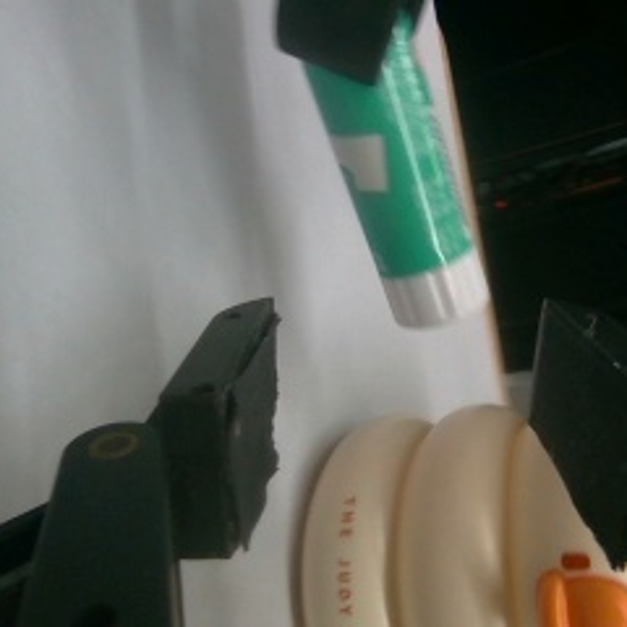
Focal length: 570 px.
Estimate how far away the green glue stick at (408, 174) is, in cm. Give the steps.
Physical span ≈ 2.2 cm
Endpoints: (352, 191), (447, 163)
Span in the image = √((447 − 352)² + (191 − 163)²) = 99 px
Distance from the camera = focal length × physical span ÷ span in the image = 570 × 2.2 ÷ 99 = 12.7 cm
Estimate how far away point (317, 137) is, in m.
0.239
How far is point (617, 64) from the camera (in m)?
1.216
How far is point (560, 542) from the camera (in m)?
0.133
